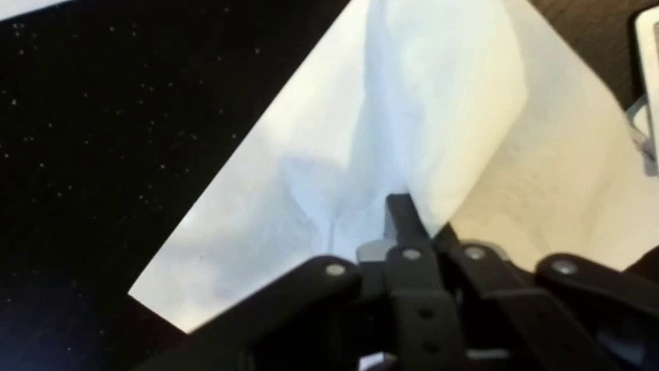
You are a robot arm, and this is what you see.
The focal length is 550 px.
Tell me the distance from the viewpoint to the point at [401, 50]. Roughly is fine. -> around 161 millimetres
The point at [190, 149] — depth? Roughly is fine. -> around 186 millimetres
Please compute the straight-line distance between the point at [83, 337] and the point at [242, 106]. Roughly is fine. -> around 118 millimetres
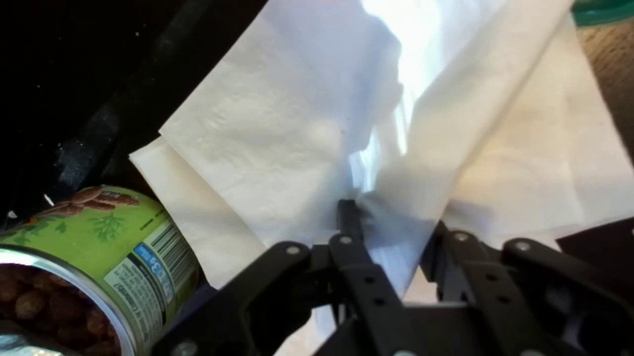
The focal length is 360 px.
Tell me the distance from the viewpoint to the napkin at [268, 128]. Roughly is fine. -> around 162 millimetres
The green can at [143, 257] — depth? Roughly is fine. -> around 165 millimetres
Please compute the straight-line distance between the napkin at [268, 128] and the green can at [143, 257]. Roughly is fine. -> around 81 millimetres
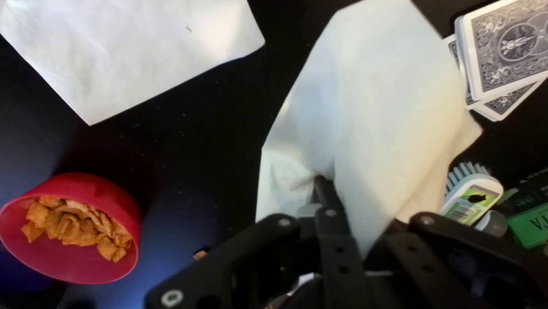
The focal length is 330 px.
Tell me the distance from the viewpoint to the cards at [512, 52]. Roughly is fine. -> around 230 millimetres
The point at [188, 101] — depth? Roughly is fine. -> around 269 millimetres
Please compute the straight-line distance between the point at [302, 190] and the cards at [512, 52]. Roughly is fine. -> around 184 millimetres
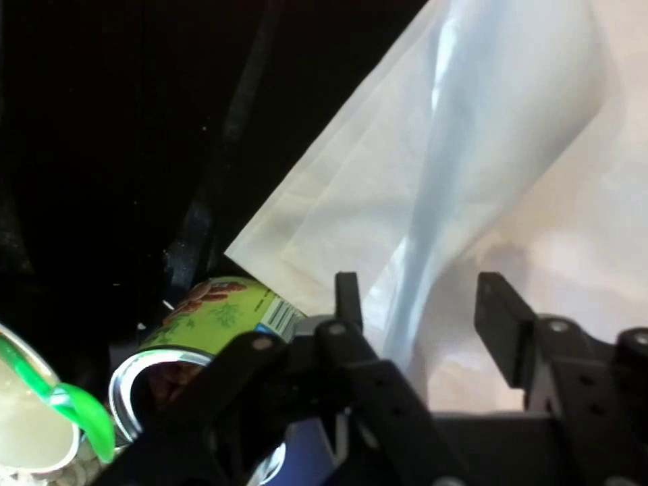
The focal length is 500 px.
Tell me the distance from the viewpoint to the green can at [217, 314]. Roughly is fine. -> around 231 millimetres
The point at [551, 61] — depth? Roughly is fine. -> around 170 millimetres
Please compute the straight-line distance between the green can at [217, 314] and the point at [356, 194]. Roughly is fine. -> around 85 millimetres
